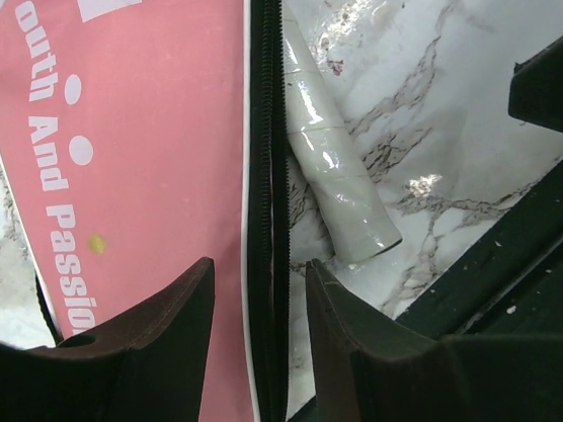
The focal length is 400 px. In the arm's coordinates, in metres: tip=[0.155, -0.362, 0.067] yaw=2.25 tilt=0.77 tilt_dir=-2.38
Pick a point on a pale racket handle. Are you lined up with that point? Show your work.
Pale racket handle: at (363, 232)
Spot straight below the gripper: (265, 257)
Offset right in the picture: about 0.041 m
Offset up in the picture: about 0.009 m
Picture right, in the arm's axes = (cos(yaw), sin(yaw)) = (cos(2.25), sin(2.25)) = (-0.628, 0.778)
Picture up, in the arm's axes = (-sin(yaw), cos(yaw)) = (-0.778, -0.628)
Move = offset right * picture right + offset up * picture up = 0.041 * (-0.628, 0.778) + 0.009 * (-0.778, -0.628) = (-0.033, 0.026) m
New position = tip + move = (0.155, -0.362) + (-0.033, 0.026) = (0.122, -0.336) m
Length of the move = sqrt((-0.033)^2 + 0.026^2) = 0.042 m
Lined up (within 0.02 m)? 0.042 >= 0.02, so no
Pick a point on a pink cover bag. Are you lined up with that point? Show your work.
Pink cover bag: at (129, 111)
Spot straight below the gripper: (265, 257)
Offset right in the picture: about -0.053 m
Offset up in the picture: about 0.059 m
Picture right, in the arm's axes = (cos(yaw), sin(yaw)) = (cos(2.25), sin(2.25)) = (-0.628, 0.778)
Picture up, in the arm's axes = (-sin(yaw), cos(yaw)) = (-0.778, -0.628)
Move = offset right * picture right + offset up * picture up = -0.053 * (-0.628, 0.778) + 0.059 * (-0.778, -0.628) = (-0.013, -0.078) m
New position = tip + move = (0.155, -0.362) + (-0.013, -0.078) = (0.142, -0.440) m
Length of the move = sqrt((-0.013)^2 + (-0.078)^2) = 0.079 m
Lined up (within 0.02 m)? 0.079 >= 0.02, so no
